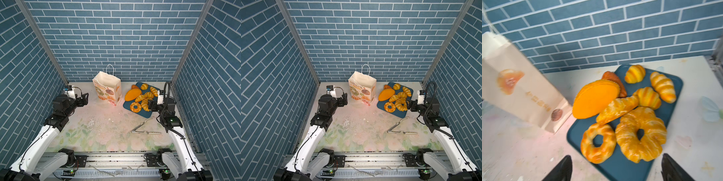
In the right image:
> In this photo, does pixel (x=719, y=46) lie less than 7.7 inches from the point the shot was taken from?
no
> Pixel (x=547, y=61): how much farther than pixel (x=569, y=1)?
around 9.1 inches
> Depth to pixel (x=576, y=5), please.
around 16.9 inches
